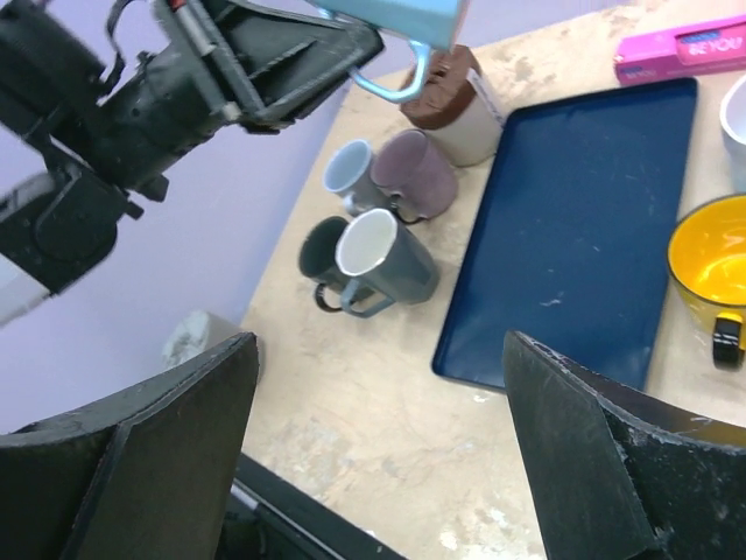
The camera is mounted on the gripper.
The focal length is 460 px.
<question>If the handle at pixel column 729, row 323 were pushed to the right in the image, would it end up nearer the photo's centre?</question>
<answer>no</answer>
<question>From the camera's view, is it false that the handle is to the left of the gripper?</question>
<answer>yes</answer>
